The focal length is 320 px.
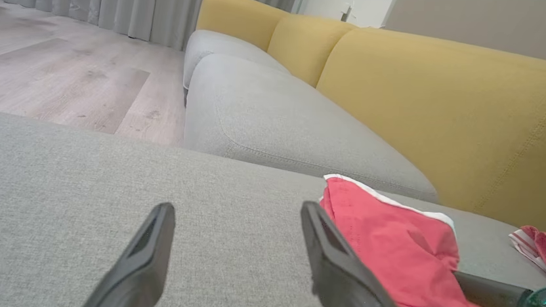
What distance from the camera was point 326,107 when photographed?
3.532 feet

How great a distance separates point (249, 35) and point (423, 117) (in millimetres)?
2047

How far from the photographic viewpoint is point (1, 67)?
1399 mm

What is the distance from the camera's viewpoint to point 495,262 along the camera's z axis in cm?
39.6

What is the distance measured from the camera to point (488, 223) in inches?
22.25

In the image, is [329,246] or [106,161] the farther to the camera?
[106,161]

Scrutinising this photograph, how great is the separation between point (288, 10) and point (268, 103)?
10.127 feet

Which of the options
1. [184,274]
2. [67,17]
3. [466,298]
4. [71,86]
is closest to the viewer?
[184,274]

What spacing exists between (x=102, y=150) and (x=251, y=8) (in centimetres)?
260.1

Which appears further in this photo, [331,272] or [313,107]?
[313,107]

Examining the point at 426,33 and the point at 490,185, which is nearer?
the point at 490,185

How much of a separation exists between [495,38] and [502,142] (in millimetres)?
655

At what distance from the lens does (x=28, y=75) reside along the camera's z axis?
1417mm

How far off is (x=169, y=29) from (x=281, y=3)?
3.951 ft

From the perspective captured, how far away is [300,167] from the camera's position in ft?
2.091

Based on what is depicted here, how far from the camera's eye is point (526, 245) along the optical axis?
46.5cm

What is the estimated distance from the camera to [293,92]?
1085 mm

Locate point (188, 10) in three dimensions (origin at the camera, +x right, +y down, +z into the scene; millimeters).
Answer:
(-864, -1455, 3347)

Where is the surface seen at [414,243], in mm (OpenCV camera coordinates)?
(112, 72, 261)

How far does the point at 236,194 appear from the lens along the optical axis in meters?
0.324

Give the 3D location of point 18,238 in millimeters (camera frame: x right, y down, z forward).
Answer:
(-160, 53, 180)

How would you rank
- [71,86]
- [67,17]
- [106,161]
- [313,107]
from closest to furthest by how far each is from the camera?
[106,161]
[313,107]
[71,86]
[67,17]

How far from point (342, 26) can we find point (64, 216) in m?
1.749
